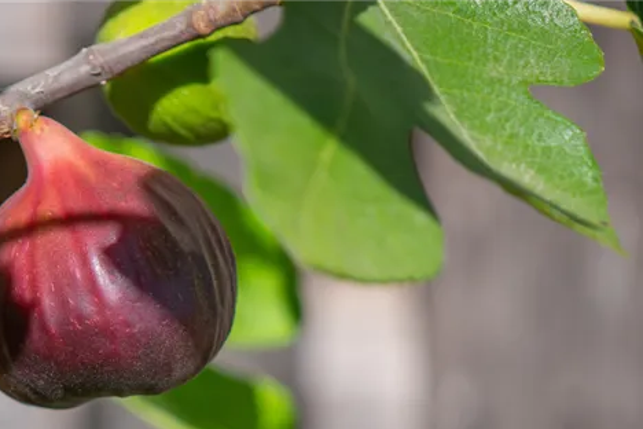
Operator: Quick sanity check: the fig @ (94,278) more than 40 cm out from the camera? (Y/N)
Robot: N.
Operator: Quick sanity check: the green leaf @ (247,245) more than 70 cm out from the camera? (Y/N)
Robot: N.
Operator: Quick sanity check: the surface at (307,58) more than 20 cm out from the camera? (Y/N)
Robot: Y.
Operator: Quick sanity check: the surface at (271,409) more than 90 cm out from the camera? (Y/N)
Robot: N.
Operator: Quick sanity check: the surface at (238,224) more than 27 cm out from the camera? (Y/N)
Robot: Y.
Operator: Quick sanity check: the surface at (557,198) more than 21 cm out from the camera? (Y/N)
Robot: Y.
